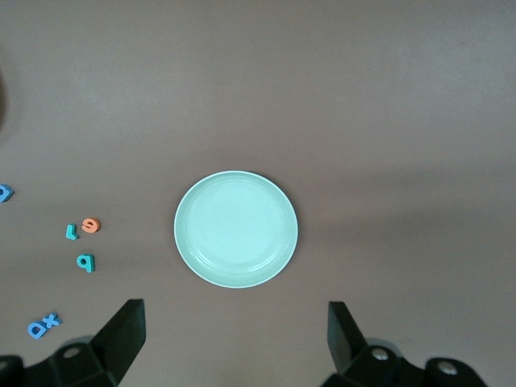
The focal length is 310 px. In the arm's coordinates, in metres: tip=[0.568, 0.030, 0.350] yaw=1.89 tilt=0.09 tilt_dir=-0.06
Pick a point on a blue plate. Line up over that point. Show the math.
Blue plate: pixel (235, 223)
Going straight down, the gripper lands at: (258, 189)
Error right in the picture ≈ -0.038 m
Error up in the picture ≈ -0.058 m
Picture right, in the arm's axes = (cos(yaw), sin(yaw)) = (cos(1.89), sin(1.89)) = (-0.314, 0.949)
Picture up, in the arm's axes = (-sin(yaw), cos(yaw)) = (-0.949, -0.314)
Move = error right · picture right + error up · picture up = -0.038 · (-0.314, 0.949) + (-0.058) · (-0.949, -0.314) = (0.067, -0.018) m
New position = tip + move = (0.568, 0.030) + (0.067, -0.018) = (0.635, 0.012) m
Length of the move = √(0.067² + (-0.018)²) = 0.069 m
Lined up already (within 0.02 m)? 0.069 ≥ 0.02, so no
